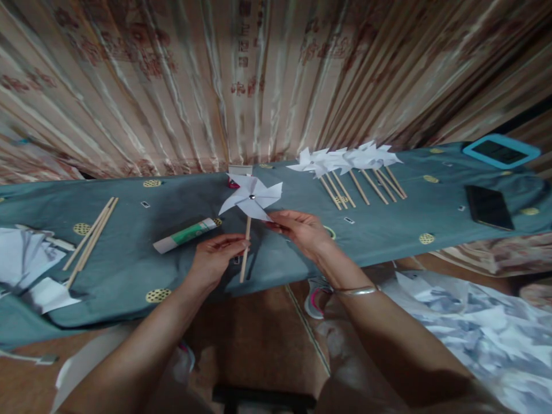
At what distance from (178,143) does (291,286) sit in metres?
0.86

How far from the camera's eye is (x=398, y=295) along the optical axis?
1.531 feet

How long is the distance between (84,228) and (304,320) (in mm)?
758

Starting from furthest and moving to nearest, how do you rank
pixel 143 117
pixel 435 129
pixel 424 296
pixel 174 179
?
pixel 435 129
pixel 143 117
pixel 424 296
pixel 174 179

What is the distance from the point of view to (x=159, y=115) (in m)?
0.55

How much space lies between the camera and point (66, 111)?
462 millimetres

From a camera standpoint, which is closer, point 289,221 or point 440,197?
point 289,221

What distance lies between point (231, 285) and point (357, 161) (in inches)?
19.45

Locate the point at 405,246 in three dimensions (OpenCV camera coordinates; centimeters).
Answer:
(26.4, 11.1, 43.3)

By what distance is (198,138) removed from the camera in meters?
0.66

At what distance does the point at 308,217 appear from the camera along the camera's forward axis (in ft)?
1.01

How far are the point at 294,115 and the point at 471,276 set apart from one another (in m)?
1.23

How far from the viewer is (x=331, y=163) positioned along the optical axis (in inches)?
19.68

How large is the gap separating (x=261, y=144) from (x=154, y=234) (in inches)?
24.63

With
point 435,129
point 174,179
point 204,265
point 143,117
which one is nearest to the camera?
point 204,265

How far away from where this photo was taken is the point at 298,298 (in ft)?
2.29

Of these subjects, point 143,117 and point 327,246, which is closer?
point 327,246

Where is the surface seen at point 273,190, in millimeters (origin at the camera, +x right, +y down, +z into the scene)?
(-6, -37, 319)

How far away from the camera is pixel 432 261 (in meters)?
0.99

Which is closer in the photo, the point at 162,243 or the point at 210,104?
the point at 162,243

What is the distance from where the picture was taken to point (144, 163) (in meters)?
0.69

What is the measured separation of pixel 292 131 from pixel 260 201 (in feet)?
2.02

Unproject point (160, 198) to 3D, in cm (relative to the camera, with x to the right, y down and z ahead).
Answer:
(-25.9, -2.5, 37.6)
